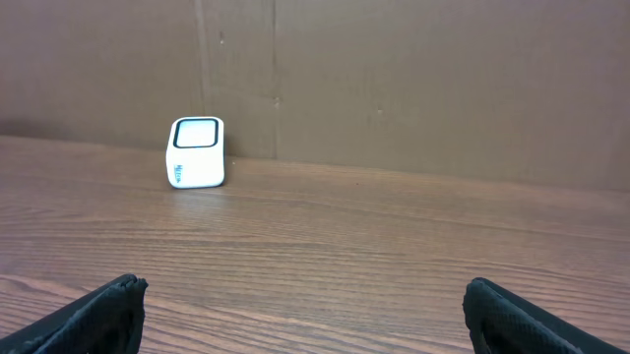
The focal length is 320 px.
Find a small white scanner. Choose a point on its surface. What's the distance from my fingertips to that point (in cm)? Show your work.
Where the fingertips would meet: at (311, 292), depth ≈ 9.5 cm
Small white scanner: at (195, 171), depth ≈ 51.6 cm
Ahead = object depth − fingertip depth = 51.6 − 9.5 = 42.1 cm
Right of the fingertips ≈ -18.9 cm
Down from the fingertips ≈ -4.1 cm
Straight-line distance = √(ahead² + right² + down²) = √(42.1² + (-18.9)² + (-4.1)²) = 46.3 cm
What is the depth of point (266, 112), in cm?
61.8
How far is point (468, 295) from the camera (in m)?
0.094
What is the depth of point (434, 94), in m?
0.553
